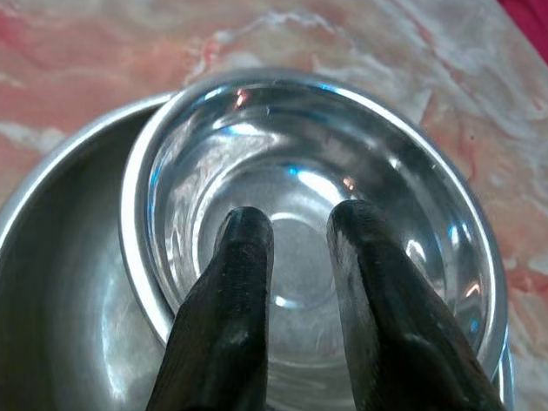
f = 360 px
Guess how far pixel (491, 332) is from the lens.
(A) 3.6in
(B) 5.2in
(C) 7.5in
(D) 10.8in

B

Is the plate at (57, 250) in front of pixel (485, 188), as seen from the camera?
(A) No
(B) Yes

B

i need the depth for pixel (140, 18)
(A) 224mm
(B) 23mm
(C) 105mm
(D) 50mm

A

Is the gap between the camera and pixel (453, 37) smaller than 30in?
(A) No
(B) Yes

B

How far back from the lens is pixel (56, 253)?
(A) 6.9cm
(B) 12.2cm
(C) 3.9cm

B

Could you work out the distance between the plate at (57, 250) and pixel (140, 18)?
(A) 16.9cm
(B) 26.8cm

A

